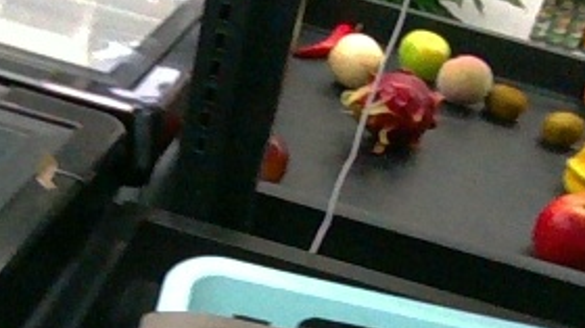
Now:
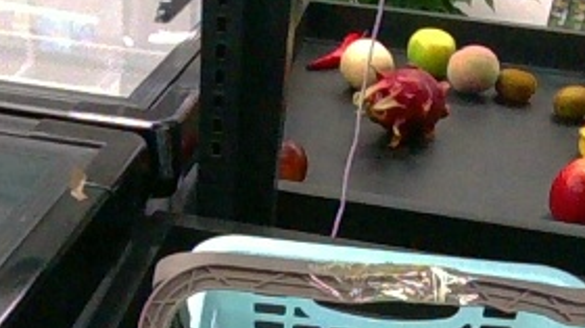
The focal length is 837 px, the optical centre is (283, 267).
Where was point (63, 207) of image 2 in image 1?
[29, 196]
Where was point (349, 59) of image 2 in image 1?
[341, 53]
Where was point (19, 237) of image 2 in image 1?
out of view
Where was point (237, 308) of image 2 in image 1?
out of view
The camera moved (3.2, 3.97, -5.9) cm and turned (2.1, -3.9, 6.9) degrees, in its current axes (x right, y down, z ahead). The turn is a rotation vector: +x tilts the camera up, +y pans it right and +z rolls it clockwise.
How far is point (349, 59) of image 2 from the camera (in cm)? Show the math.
In image 1: (341, 53)
Lens distortion: small
Without the rotation = (341, 53) rotated by (-2.1, 3.9, -6.9) degrees = (373, 75)
Parallax in x = 373 - 349 = 24 px
Pixels from centre = 373 - 283 = 90 px
Depth = (focal length * move right - pixels from centre * move ahead) / parallax = (837 * 3.2 - 90 * (-5.9)) / 24 = (2678.4 - (-531)) / 24 = 3209.4 / 24 = 133.7 cm
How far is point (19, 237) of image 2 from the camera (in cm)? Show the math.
In image 1: out of view, so can't triangulate
Estimated depth ~ 65.4 cm
